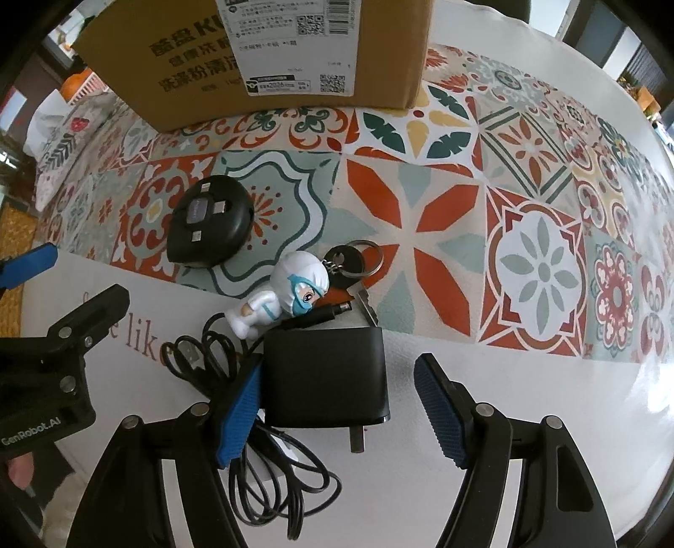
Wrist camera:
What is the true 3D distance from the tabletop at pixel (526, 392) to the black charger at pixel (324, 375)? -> 120 mm.
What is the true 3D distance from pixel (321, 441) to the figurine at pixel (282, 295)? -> 82 mm.
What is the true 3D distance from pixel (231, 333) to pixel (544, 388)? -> 190 mm.
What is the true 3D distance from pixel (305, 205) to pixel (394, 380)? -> 107 mm.
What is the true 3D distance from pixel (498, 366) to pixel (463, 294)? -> 46 mm.
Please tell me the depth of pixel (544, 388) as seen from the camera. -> 113 mm.
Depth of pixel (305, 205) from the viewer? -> 143 mm.
